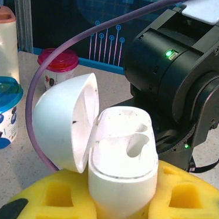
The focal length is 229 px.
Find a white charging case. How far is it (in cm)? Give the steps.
Pixel: (122, 160)
Endpoints: (57, 85), (150, 201)
Size in the image = √((150 - 57)² + (201 - 85)²) = 149 px
Actual size ≈ 4.4 cm
Depth = focal length × actual size / size in the image = 229 × 4.4 / 149 = 6.8 cm
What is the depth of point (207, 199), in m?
0.06
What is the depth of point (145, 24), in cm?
72.5
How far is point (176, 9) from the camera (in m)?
0.19
